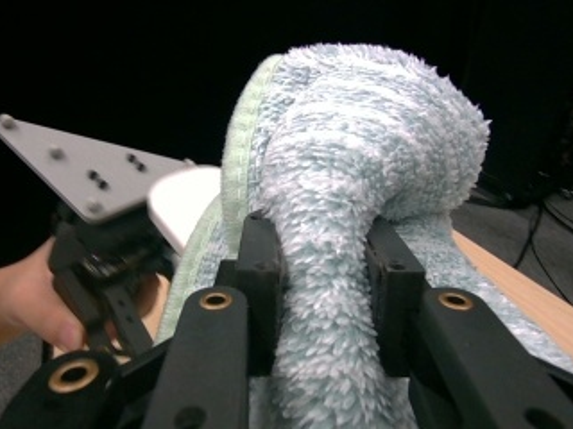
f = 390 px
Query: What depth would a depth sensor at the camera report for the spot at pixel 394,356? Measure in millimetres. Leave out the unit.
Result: 78
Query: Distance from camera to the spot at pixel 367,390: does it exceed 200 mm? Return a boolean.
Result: False
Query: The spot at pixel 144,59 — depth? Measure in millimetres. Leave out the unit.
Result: 1039
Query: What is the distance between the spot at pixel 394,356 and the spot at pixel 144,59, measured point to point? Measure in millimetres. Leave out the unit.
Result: 1135
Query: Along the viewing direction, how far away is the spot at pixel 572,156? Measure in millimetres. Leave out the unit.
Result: 1828
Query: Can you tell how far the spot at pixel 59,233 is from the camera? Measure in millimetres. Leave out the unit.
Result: 199
